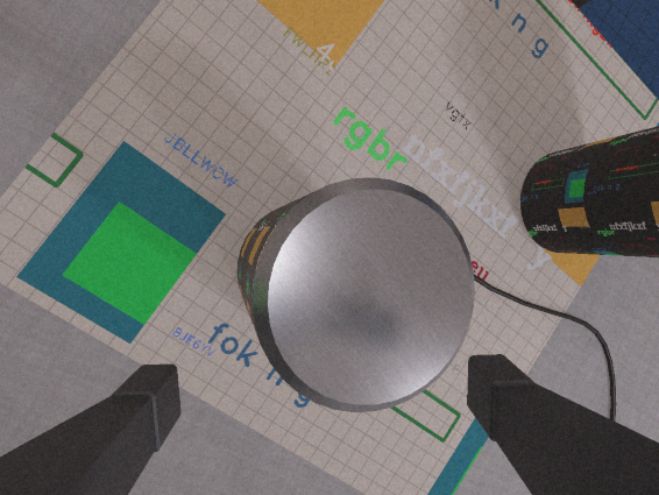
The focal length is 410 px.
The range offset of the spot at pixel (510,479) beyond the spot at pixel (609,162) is 6.6cm.
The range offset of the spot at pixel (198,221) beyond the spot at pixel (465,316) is 8.2cm.
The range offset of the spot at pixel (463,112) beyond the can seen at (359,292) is 13.1cm.
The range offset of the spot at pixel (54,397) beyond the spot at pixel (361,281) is 7.6cm.
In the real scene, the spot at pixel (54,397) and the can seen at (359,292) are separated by 17.5cm, point to point.
